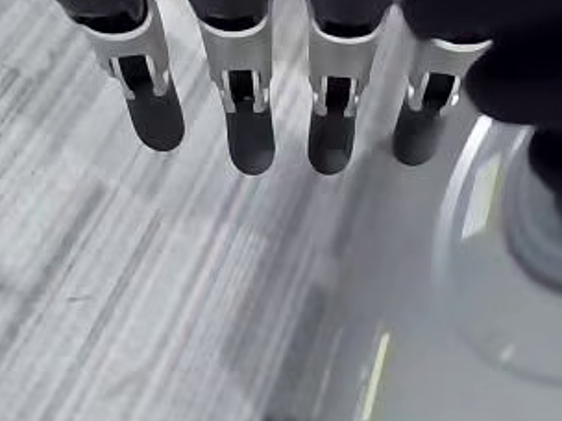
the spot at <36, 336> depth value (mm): 572
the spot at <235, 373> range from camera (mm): 618
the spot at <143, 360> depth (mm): 594
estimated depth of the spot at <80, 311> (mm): 594
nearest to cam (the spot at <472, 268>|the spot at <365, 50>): spot at <365, 50>
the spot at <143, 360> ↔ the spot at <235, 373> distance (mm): 97
